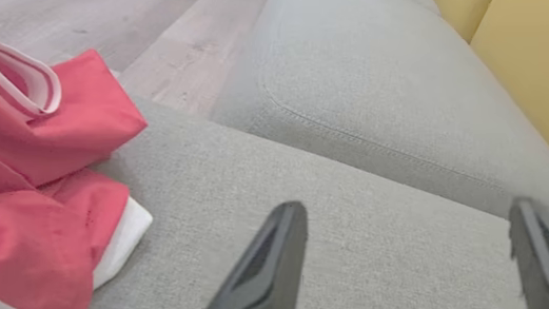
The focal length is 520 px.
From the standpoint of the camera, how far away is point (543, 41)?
112.5cm

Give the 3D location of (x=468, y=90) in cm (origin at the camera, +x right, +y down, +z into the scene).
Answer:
(34.8, -11.9, 88.9)

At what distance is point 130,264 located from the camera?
293mm

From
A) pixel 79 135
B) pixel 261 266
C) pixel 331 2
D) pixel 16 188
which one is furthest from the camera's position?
pixel 331 2

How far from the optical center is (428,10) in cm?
163.2

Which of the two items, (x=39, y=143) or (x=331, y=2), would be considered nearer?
(x=39, y=143)

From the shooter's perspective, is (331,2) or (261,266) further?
(331,2)

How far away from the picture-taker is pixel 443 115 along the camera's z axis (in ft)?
2.372

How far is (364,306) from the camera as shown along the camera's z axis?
307 mm

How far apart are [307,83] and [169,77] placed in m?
0.759

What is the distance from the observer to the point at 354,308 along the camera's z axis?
30.3 cm

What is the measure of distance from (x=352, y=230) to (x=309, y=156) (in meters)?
0.125

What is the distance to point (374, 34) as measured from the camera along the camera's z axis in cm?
95.0

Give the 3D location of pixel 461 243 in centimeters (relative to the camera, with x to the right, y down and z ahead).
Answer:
(15.4, 7.5, 40.9)

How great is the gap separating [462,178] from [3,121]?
0.535 metres

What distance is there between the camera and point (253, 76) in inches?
28.34

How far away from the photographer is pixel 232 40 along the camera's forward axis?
177.5 centimetres

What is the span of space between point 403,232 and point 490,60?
1.160 meters

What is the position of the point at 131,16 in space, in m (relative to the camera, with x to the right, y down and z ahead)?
(-0.398, -0.397, 1.630)

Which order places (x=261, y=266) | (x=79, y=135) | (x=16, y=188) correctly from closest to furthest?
(x=261, y=266) → (x=16, y=188) → (x=79, y=135)

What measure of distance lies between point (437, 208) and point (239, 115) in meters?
0.300

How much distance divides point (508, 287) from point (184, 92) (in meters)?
1.076
